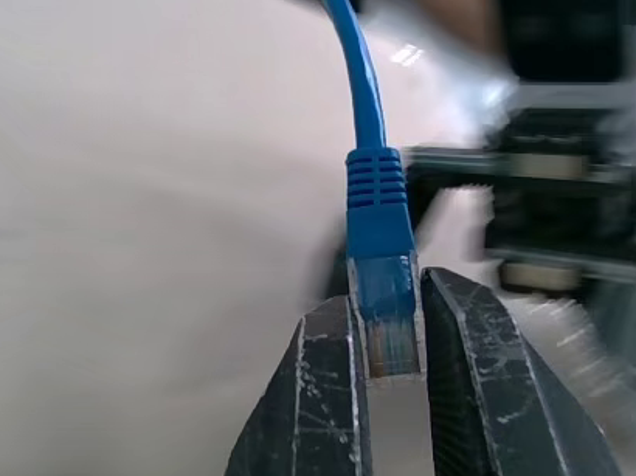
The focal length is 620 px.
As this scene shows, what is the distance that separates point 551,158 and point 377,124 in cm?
8.2

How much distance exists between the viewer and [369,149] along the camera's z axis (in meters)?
0.114

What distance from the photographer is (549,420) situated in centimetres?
6.2

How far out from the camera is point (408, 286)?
95 mm

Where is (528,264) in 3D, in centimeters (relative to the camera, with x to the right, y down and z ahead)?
(6.7, 0.8, 19.2)

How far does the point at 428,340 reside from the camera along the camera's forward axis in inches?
3.42

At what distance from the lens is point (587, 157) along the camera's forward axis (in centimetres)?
17.7

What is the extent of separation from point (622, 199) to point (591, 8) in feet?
0.178

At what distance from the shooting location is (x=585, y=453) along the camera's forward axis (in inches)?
2.36

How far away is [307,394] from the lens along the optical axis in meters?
0.067

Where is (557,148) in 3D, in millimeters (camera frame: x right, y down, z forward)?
(71, -27, 180)

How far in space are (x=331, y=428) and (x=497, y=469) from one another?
1.7cm

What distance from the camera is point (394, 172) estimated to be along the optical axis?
0.113 metres

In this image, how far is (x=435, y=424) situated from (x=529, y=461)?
0.059ft

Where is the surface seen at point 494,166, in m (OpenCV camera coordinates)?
(0.055, -0.022, 0.191)

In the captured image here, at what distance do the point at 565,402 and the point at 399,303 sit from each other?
0.109 feet

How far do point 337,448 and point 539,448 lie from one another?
0.066 ft

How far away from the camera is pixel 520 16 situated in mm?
178
